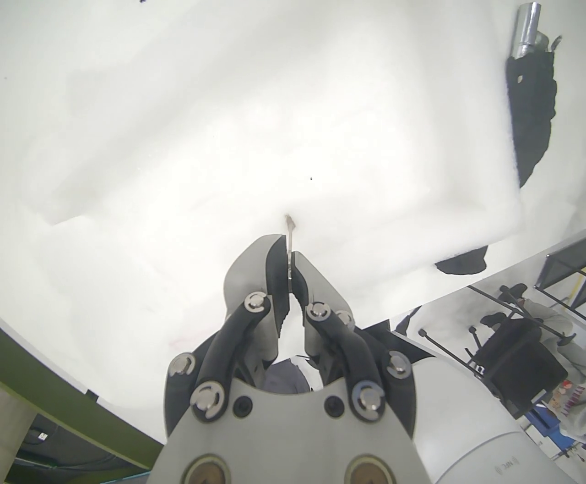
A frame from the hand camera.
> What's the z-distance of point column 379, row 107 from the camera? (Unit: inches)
It's roughly 7 inches from the lens.
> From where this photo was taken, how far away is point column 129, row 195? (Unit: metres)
Maybe 0.17 metres.
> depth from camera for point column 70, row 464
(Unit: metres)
Roughly 0.41 metres.
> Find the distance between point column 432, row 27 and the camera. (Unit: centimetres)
Approximately 16 centimetres.
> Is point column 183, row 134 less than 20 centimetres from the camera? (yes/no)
yes
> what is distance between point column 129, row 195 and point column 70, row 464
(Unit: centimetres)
Around 68 centimetres.
